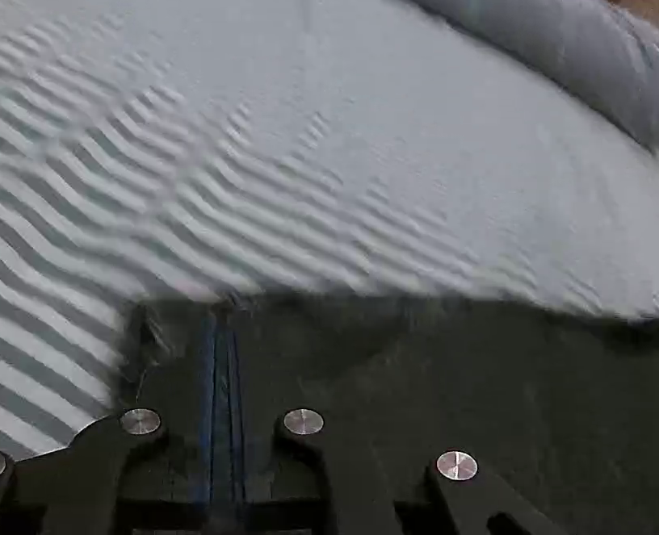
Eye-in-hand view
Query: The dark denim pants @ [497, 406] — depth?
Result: 274 mm
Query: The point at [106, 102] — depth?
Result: 284 mm
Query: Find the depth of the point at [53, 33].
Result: 305 mm
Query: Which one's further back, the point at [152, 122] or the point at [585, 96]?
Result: the point at [585, 96]
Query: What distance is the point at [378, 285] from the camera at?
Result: 297 mm
